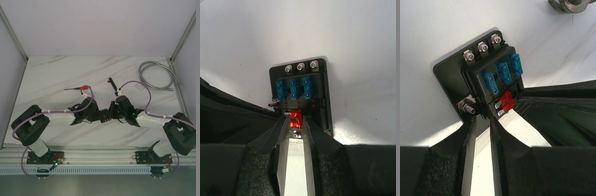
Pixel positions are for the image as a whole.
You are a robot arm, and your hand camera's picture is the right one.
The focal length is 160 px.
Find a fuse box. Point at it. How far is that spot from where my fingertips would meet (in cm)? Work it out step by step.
Where the fingertips would meet: pixel (476, 117), depth ≈ 15.0 cm
Fuse box: pixel (487, 81), depth ≈ 12.4 cm
Ahead = object depth − fingertip depth = 12.4 − 15.0 = -2.6 cm
Right of the fingertips ≈ 1.0 cm
Down from the fingertips ≈ -3.1 cm
Distance = √(ahead² + right² + down²) = √((-2.6)² + 1.0² + (-3.1)²) = 4.2 cm
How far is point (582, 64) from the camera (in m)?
0.260
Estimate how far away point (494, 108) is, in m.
0.140
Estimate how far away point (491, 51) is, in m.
0.135
